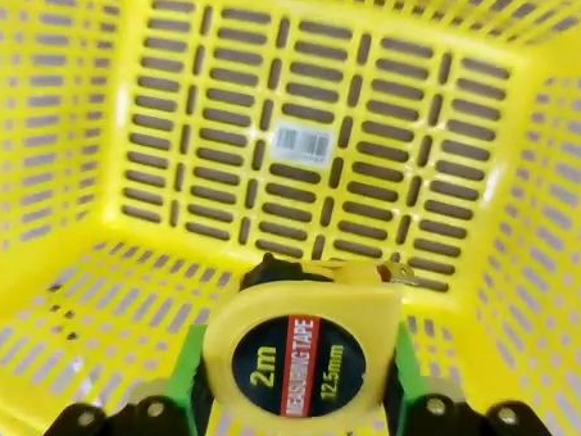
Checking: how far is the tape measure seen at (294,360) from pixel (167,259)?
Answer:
approx. 22 cm
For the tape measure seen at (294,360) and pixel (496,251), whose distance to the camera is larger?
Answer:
pixel (496,251)
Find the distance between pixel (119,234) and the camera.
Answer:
approx. 34 cm
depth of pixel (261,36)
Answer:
approx. 29 cm
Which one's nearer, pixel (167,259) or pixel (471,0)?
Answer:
pixel (471,0)
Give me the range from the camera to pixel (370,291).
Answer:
approx. 11 cm
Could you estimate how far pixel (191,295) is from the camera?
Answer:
approx. 29 cm
